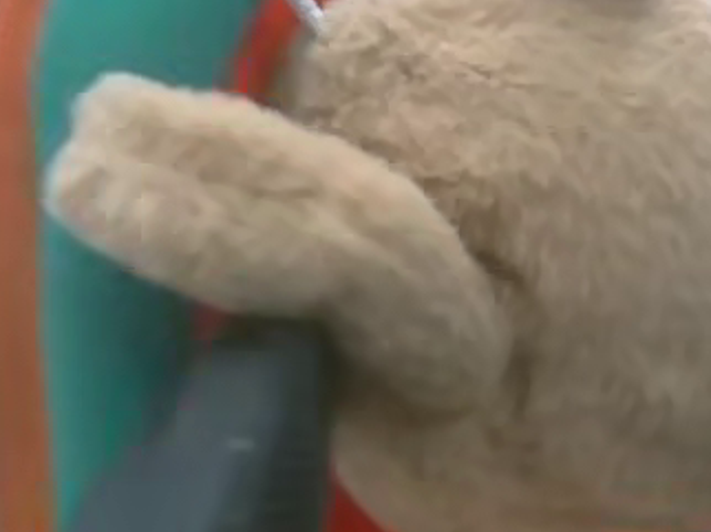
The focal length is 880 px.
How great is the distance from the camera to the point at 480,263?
3.27 inches

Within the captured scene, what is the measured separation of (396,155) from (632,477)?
0.131ft

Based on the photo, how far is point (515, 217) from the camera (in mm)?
82

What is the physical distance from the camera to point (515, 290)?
0.269ft

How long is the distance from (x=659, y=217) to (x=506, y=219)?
0.015 meters

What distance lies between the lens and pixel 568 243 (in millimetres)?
81

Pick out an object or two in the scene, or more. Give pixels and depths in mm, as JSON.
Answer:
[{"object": "plush animal", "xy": [568, 259], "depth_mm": 81}]

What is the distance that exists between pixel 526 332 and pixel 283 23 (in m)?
0.047

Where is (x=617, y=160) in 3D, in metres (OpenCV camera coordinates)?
(0.025, -0.010, 0.082)

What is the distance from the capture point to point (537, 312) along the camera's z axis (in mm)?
82

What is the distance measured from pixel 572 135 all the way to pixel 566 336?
0.020 m

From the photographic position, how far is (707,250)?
0.080 meters

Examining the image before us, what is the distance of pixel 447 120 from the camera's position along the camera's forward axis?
8.7 centimetres

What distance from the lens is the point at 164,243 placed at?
0.076m

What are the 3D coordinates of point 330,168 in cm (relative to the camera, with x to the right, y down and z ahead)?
(-0.2, -0.9, 8.1)
